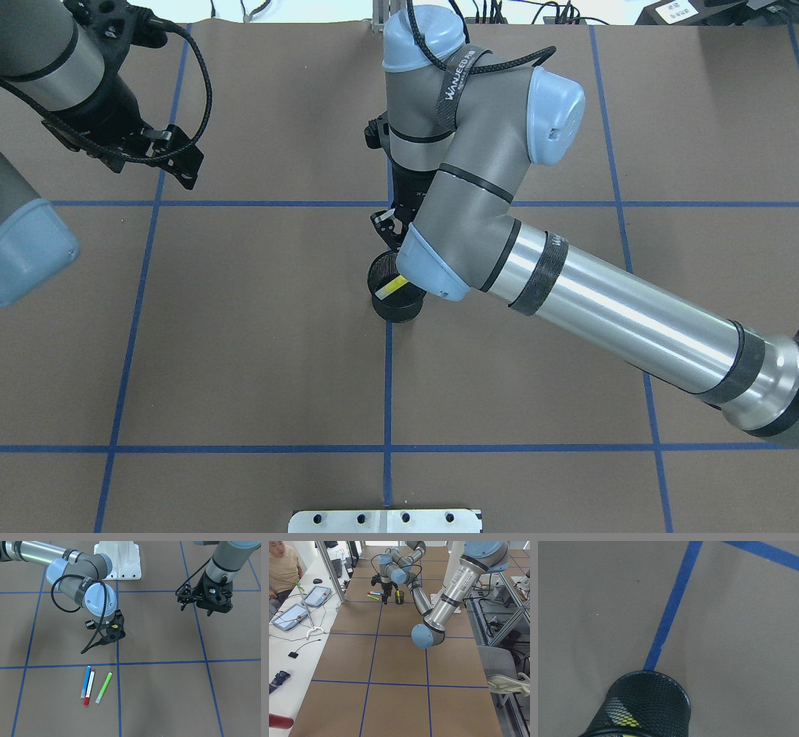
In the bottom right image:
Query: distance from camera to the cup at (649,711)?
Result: The depth of the cup at (649,711) is 20cm.
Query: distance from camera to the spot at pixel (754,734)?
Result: The depth of the spot at pixel (754,734) is 26cm.
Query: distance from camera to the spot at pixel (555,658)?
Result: The depth of the spot at pixel (555,658) is 26cm.
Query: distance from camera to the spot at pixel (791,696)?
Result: The depth of the spot at pixel (791,696) is 25cm.
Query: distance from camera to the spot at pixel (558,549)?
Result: The depth of the spot at pixel (558,549) is 23cm.
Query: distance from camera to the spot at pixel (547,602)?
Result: The depth of the spot at pixel (547,602) is 24cm.
